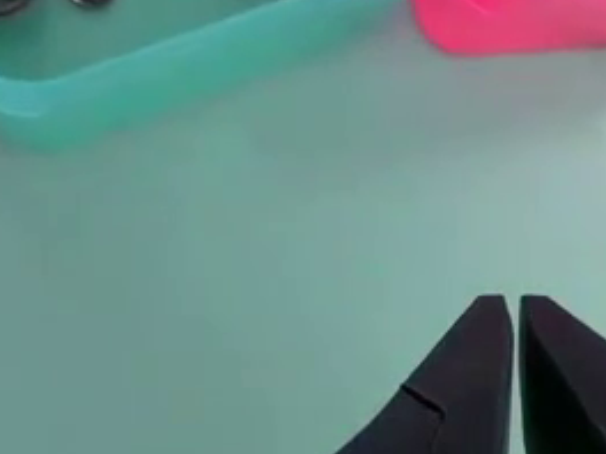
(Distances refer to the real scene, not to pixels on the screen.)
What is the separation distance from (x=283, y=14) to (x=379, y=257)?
4.09 inches

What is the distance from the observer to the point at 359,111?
0.327m

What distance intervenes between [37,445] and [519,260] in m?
0.197

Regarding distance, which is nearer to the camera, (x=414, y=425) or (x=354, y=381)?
(x=414, y=425)

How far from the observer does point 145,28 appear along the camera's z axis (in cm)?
31.2

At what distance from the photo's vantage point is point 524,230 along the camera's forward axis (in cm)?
33.1

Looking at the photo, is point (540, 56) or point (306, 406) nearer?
point (306, 406)

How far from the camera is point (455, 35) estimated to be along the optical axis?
1.107ft

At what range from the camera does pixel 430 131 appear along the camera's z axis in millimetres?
334

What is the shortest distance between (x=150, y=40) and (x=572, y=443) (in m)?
0.269

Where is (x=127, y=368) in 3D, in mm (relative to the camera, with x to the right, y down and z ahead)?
(-57, 48, 271)

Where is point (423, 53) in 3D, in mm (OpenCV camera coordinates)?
(57, -81, 347)

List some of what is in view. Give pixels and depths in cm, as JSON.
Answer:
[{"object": "light green tray", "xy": [187, 53], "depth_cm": 25.3}]

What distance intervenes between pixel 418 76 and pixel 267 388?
6.12 inches

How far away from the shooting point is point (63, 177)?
0.286m

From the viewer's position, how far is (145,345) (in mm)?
275

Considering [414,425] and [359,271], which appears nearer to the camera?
[414,425]

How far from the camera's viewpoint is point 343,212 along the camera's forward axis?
310mm
